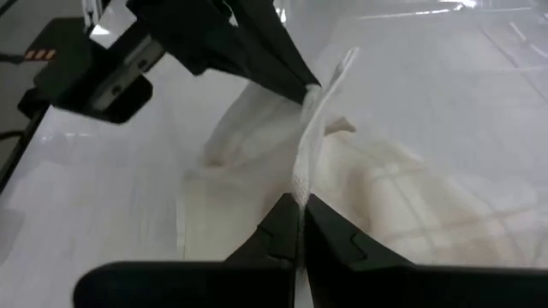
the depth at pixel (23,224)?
22.1 cm
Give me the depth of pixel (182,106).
29.8 cm
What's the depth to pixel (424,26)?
38.9 cm
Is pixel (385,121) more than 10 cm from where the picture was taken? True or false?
true
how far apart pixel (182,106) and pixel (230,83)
6.1 cm
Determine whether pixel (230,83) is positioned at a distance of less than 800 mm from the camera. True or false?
true
